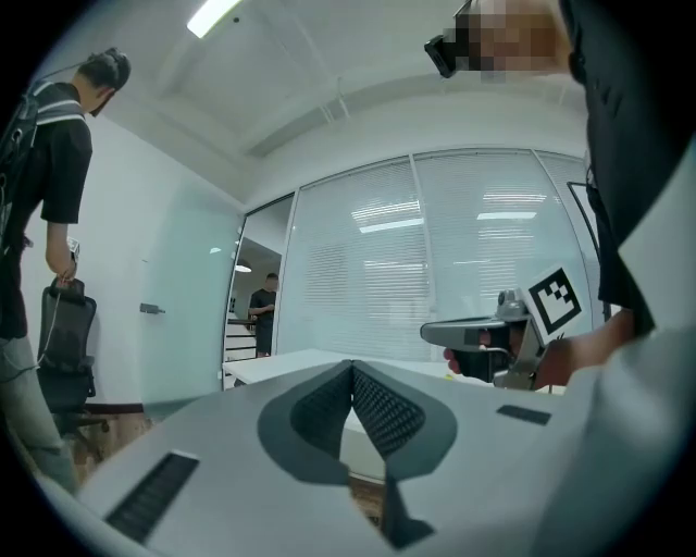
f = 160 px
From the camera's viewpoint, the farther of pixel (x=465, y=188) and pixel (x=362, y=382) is pixel (x=465, y=188).
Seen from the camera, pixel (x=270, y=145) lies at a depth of 180.8 cm.
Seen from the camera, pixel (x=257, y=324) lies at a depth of 201.1 cm.
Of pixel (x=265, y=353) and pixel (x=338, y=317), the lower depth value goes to pixel (x=338, y=317).
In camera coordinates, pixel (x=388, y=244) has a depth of 102.6 cm.
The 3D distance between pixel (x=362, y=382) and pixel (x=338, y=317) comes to 96.7 cm.
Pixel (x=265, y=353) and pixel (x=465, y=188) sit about 265.0 cm from each other.
